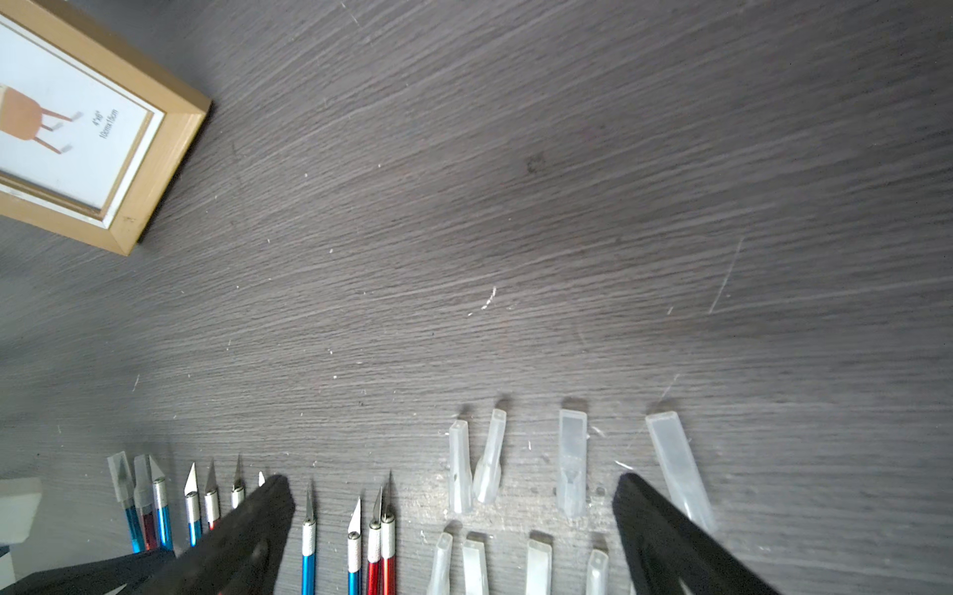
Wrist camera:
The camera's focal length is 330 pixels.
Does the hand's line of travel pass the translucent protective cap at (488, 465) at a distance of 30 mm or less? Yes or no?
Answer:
no
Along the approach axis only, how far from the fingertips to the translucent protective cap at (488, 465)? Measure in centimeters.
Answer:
5.2 cm from the fingertips.
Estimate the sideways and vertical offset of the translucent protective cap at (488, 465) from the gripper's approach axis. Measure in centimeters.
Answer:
Shift 1.3 cm to the right and 5.6 cm down.
